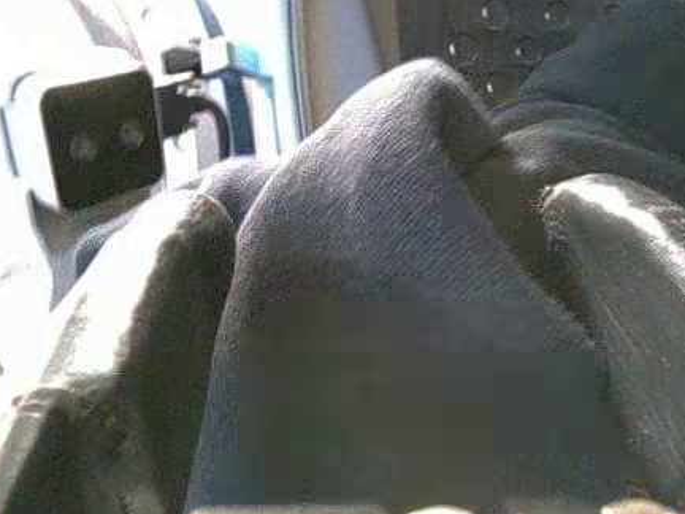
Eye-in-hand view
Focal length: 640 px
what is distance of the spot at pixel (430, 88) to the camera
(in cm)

Roughly 10.2 cm.

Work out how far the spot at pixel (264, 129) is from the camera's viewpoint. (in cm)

Somewhere near 28.0 cm.

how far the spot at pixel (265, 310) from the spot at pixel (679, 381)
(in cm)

roughly 5.7 cm

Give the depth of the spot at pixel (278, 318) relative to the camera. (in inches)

About 3.9 in from the camera.

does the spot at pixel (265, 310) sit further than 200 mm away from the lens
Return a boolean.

False

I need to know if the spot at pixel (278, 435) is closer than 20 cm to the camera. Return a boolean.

True

